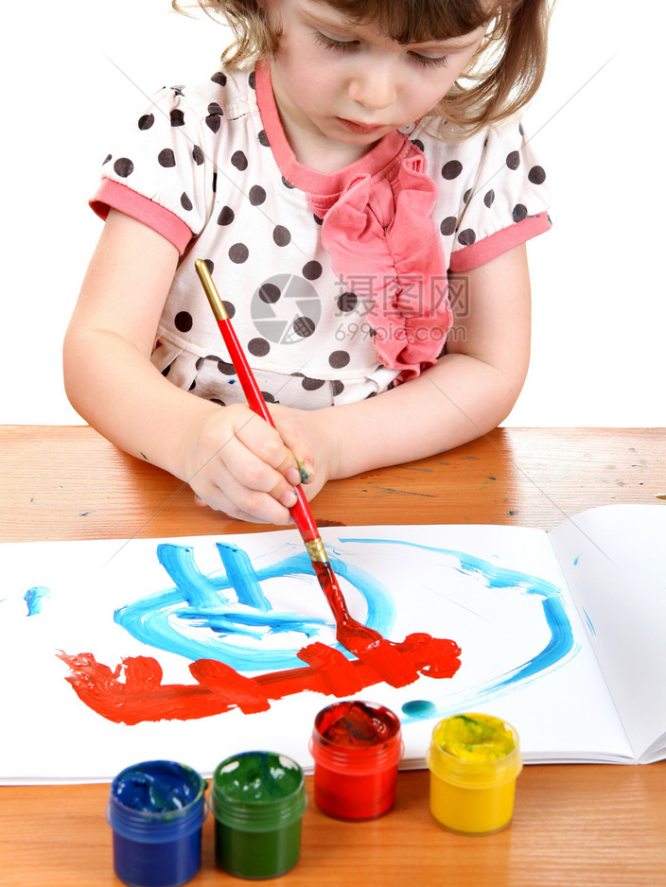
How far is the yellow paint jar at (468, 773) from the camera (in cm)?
50.3
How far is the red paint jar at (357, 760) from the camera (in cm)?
50.8
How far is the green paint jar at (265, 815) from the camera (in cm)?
47.0
